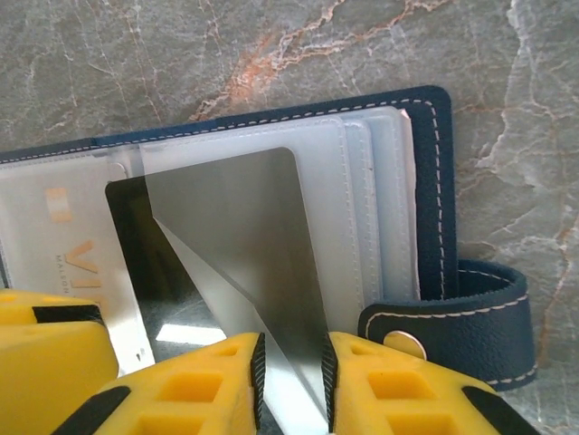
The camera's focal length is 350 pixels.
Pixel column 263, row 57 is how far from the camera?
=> roughly 9.2cm
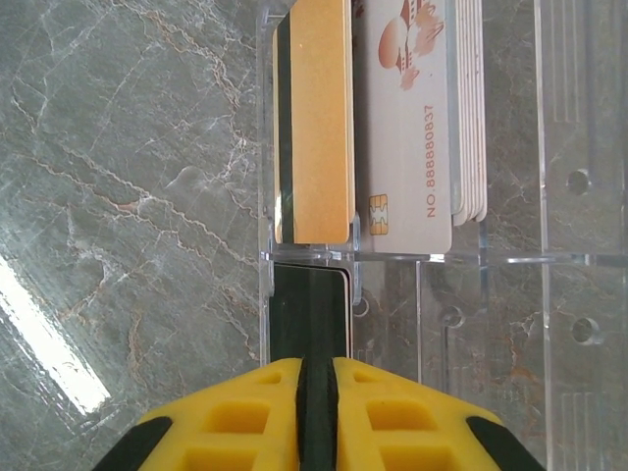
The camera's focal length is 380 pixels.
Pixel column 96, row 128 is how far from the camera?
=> roughly 15.2cm
